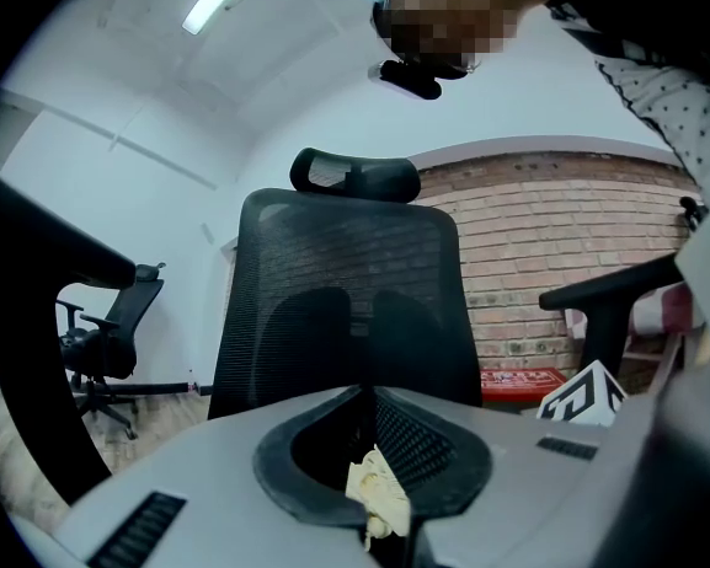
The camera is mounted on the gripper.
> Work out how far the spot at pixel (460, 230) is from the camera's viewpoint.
The spot at pixel (460, 230) sits about 0.683 metres away.
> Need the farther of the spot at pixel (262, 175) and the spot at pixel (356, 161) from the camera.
The spot at pixel (262, 175) is deeper.
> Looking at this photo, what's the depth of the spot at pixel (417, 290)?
Around 0.347 metres.
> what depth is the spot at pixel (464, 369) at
The camera is 0.285 metres from the spot at pixel (464, 369).
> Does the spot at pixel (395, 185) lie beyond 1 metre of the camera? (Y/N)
N
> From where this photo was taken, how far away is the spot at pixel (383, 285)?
Depth: 0.339 metres.
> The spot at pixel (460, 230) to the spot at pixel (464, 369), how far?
My estimate is 0.599 metres.
